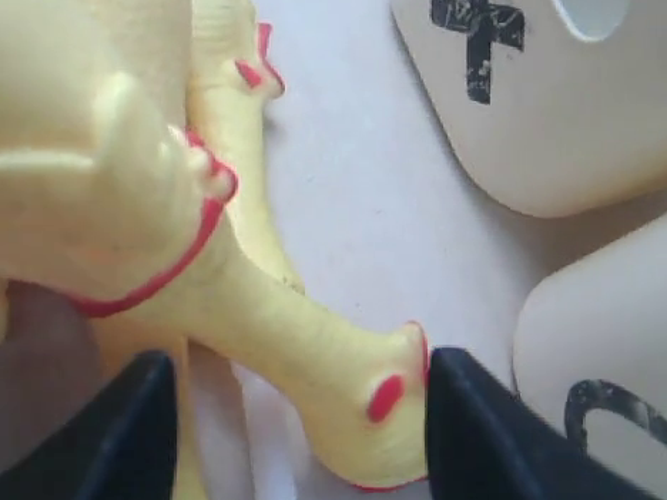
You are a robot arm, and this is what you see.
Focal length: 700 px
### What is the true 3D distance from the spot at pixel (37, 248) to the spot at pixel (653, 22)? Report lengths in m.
0.189

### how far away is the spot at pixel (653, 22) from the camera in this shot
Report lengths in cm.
21.7

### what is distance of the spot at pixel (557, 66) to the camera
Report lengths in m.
0.256

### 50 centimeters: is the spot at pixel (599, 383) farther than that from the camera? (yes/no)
no

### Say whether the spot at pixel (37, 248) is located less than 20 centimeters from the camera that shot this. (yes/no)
yes

